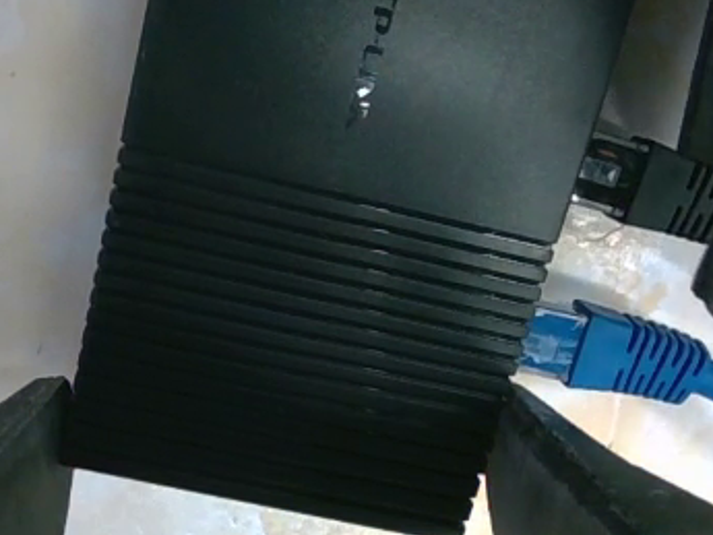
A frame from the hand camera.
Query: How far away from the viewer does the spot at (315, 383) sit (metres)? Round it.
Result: around 0.13 metres
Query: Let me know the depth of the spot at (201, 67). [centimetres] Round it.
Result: around 12 centimetres
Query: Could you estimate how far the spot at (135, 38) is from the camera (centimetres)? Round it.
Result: around 14 centimetres
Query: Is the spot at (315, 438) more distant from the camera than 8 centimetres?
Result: yes
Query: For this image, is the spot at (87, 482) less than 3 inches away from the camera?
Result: no
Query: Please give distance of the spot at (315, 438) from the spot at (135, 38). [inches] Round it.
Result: around 3 inches
